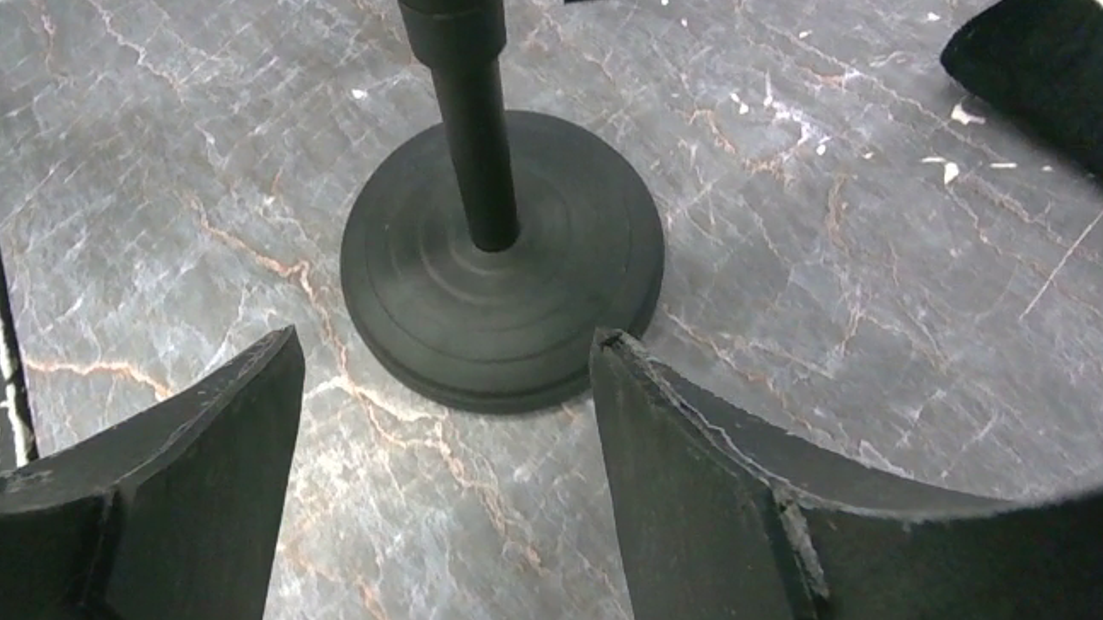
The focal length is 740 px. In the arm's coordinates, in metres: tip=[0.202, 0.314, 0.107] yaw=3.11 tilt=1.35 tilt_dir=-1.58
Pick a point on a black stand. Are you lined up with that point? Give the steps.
Black stand: at (503, 249)
Spot straight below the gripper: (487, 449)
Gap right in the image ≈ 0.009 m
Gap up in the image ≈ 0.060 m
Image right, in the arm's axes = (cos(yaw), sin(yaw)) = (cos(3.11), sin(3.11)) = (-1.000, 0.032)
Image up, in the arm's axes = (-sin(yaw), cos(yaw)) = (-0.032, -1.000)
Move = gap right * image right + gap up * image up = 0.009 * (-1.000, 0.032) + 0.060 * (-0.032, -1.000) = (-0.011, -0.060) m
Target = tip + move = (0.202, 0.314) + (-0.011, -0.060) = (0.191, 0.254) m
Length of the move = sqrt((-0.011)^2 + (-0.060)^2) = 0.061 m
Lined up (within 0.02 m)? 0.061 >= 0.02, so no
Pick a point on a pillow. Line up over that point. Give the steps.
Pillow: at (1066, 55)
Spot straight below the gripper: (487, 449)
Gap right in the image ≈ 0.186 m
Gap up in the image ≈ 0.105 m
Image right, in the arm's axes = (cos(yaw), sin(yaw)) = (cos(3.11), sin(3.11)) = (-1.000, 0.032)
Image up, in the arm's axes = (-sin(yaw), cos(yaw)) = (-0.032, -1.000)
Move = gap right * image right + gap up * image up = 0.186 * (-1.000, 0.032) + 0.105 * (-0.032, -1.000) = (-0.189, -0.099) m
Target = tip + move = (0.202, 0.314) + (-0.189, -0.099) = (0.013, 0.215) m
Length of the move = sqrt((-0.189)^2 + (-0.099)^2) = 0.213 m
Lined up before the move (within 0.02 m)? 0.213 >= 0.02, so no
